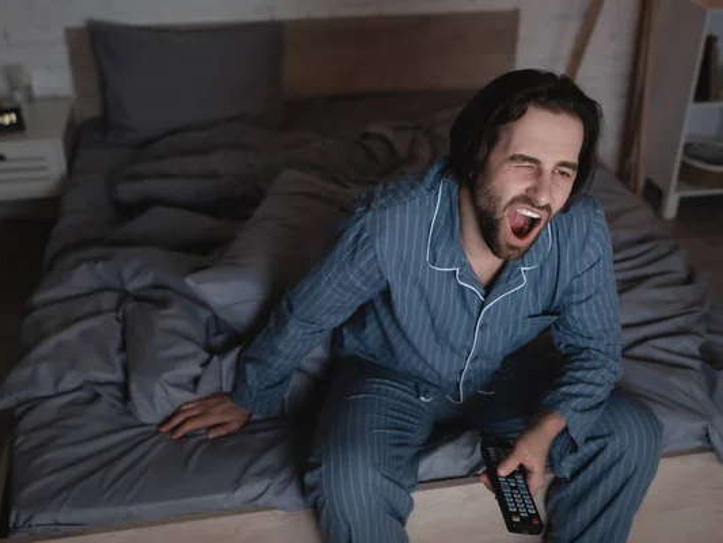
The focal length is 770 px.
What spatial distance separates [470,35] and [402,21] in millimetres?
262

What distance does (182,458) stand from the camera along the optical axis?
137cm

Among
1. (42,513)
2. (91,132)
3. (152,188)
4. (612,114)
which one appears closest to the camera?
(42,513)

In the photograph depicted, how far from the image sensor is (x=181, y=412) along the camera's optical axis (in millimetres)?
1434

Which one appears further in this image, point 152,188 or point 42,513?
point 152,188

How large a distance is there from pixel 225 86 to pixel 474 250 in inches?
56.7

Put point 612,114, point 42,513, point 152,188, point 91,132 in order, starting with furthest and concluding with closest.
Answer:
1. point 612,114
2. point 91,132
3. point 152,188
4. point 42,513

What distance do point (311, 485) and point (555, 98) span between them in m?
0.74

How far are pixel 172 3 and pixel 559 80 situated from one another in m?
1.78

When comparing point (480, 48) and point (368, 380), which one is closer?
point (368, 380)

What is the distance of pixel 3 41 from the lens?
257 cm

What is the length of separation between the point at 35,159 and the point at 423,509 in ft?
5.52

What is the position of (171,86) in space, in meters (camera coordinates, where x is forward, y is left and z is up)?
(2.47, 0.61, 0.60)

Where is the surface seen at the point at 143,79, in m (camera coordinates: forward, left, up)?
(2.47, 0.70, 0.62)

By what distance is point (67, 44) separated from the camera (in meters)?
2.59

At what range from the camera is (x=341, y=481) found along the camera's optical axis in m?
1.25

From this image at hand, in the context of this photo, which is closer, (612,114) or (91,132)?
(91,132)

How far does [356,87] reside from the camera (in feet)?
9.20

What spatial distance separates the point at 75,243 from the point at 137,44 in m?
0.87

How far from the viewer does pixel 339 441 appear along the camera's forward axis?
128 centimetres

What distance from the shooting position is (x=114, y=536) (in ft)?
4.24

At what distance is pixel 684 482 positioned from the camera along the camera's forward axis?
1.47 metres

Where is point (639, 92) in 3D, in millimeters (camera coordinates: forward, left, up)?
(2940, -1062, 681)
